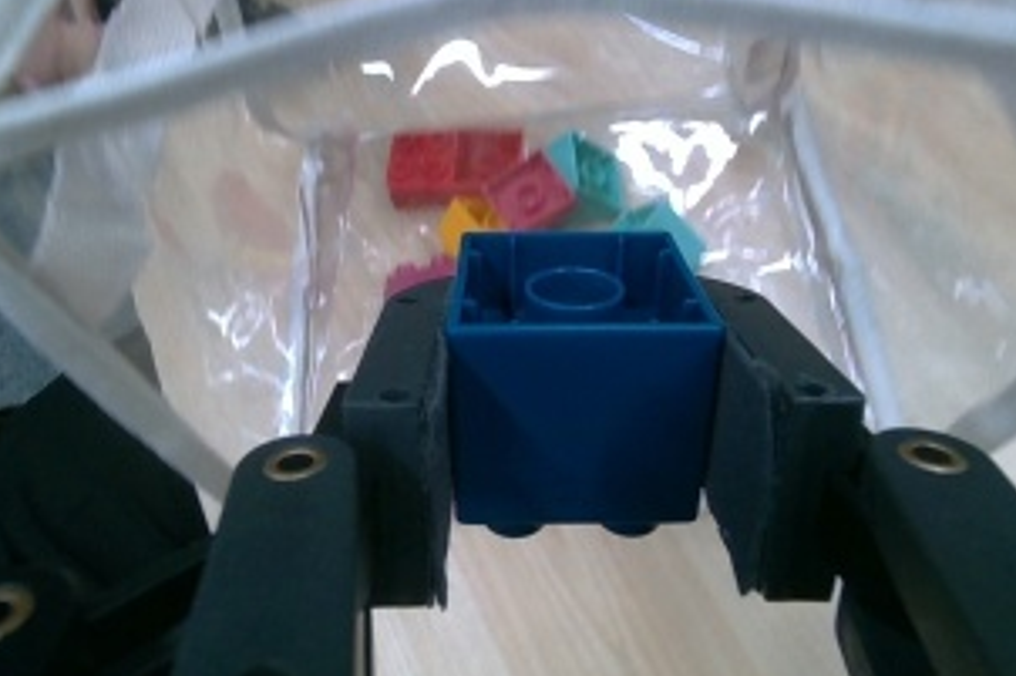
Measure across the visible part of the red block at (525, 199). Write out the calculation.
True span ≈ 3.1 cm
Opposite edges: (502, 215), (561, 176)
Span in the image = √((561 - 502)² + (215 - 176)²) = 71 px
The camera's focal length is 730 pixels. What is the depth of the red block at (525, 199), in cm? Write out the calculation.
Depth = focal length · true span / span in the image = 730 · 3.1 / 71 = 31.9 cm
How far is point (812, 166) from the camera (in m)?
0.338
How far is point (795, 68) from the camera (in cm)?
36.8
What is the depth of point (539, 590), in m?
0.269
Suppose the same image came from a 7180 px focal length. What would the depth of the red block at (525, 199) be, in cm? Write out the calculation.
Depth = focal length · true span / span in the image = 7180 · 3.1 / 71 = 313.5 cm
